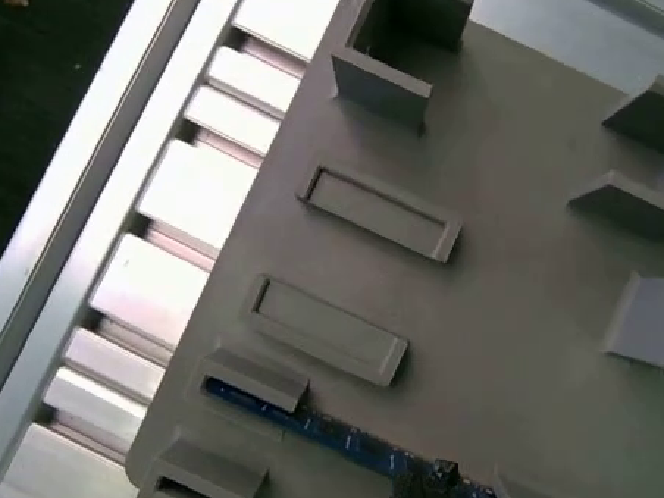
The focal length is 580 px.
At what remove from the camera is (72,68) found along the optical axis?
1097 millimetres

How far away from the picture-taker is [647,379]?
0.203 m

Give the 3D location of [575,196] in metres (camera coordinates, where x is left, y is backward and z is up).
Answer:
(-0.086, -0.200, 0.019)

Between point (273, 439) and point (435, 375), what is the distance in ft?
0.207

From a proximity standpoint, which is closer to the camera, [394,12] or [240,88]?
[394,12]

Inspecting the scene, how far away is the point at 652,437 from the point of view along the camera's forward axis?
0.662 ft

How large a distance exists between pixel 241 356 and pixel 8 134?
1.070 m

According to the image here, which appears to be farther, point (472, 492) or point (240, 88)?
point (240, 88)

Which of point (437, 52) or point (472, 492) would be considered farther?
point (437, 52)

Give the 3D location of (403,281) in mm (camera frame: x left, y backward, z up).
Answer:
(-26, -211, -12)

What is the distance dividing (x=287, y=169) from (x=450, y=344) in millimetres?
87

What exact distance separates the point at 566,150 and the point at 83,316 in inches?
7.52

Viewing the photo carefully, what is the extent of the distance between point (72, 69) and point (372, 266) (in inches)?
41.63

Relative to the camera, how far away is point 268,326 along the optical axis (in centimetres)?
20.3

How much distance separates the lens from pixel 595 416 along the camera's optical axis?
204mm

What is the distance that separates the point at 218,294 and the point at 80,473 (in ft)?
0.281

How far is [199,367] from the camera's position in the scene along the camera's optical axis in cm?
19.1

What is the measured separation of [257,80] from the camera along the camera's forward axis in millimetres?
227

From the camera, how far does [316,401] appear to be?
0.211 m

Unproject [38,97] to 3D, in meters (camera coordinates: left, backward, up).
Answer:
(0.523, -1.100, 0.271)

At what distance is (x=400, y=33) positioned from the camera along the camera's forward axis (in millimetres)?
214
